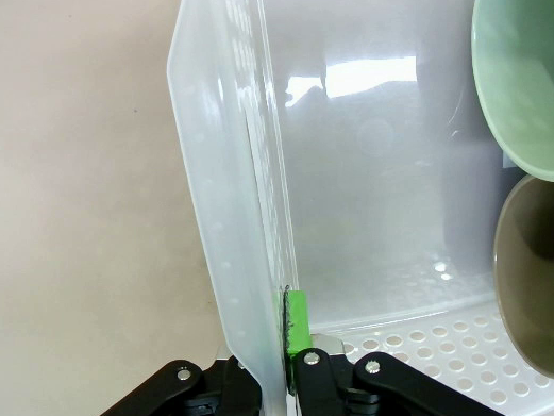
Input: Distance from the spot at pixel column 128, row 93 to the mint cup at pixel column 534, row 66?
[a] 700 millimeters [b] 188 millimeters [c] 362 millimeters
Output: b
Input: Find the difference in distance from the camera, the mint cup at pixel column 534, row 66 versus the spot at pixel column 288, row 387.
[a] 21 millimeters [b] 64 millimeters [c] 44 millimeters [d] 31 millimeters
Output: c
Input: I want to know how far the spot at pixel column 280, row 334 is from the spot at pixel column 529, row 390.
[a] 146 millimeters [b] 95 millimeters [c] 223 millimeters [d] 62 millimeters
Output: a
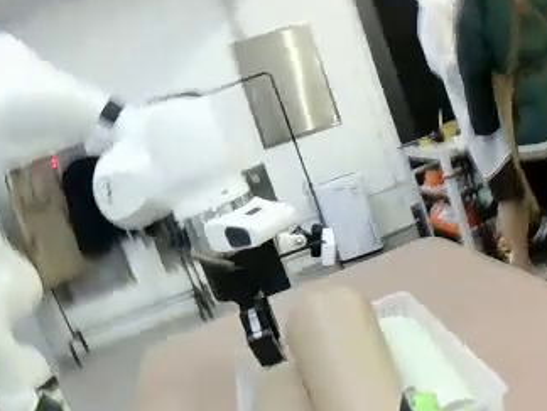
Input: Distance from the spot at pixel column 460, row 215 to the spot at pixel column 238, row 44?
[a] 1944 millimeters [b] 900 millimeters [c] 1323 millimeters
Output: a
Input: Find the difference in distance from the camera, the spot at pixel column 81, row 9 versus the spot at pixel column 460, row 215.
[a] 201 millimeters [b] 878 millimeters [c] 420 millimeters [d] 96 millimeters
Output: b
Input: I want to know how far the spot at pixel column 368, row 222 is from the spot at pixel column 32, row 39.
[a] 1504 millimeters [b] 2592 millimeters [c] 506 millimeters [d] 872 millimeters
Output: b
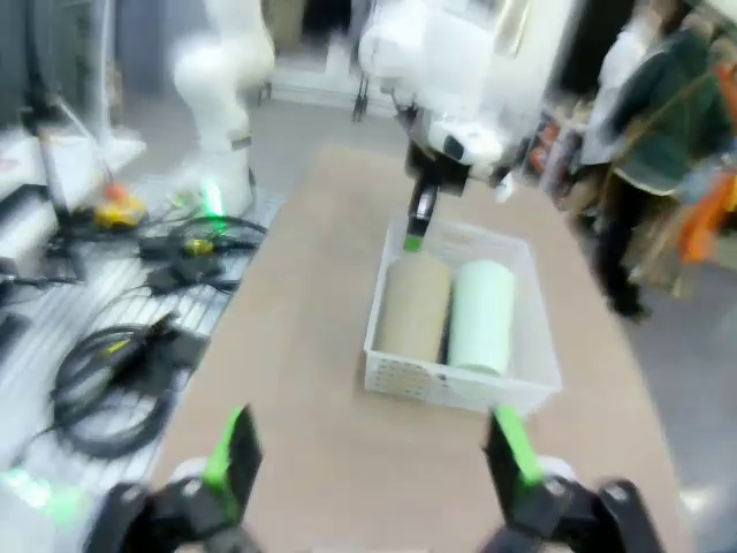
Input: Distance from the spot at pixel column 215, row 228 to the basket at pixel column 455, row 386?
[a] 1292 millimeters [b] 625 millimeters [c] 2669 millimeters [d] 303 millimeters
Output: b
Input: Find the difference in distance from the camera, the spot at pixel column 96, row 190 versus the basket at pixel column 455, row 386.
[a] 426 millimeters [b] 285 millimeters
Output: a
Input: I want to know how far the spot at pixel column 96, row 190 is from the spot at pixel column 715, row 396.
[a] 7569 millimeters [b] 2838 millimeters [c] 4635 millimeters
Output: b
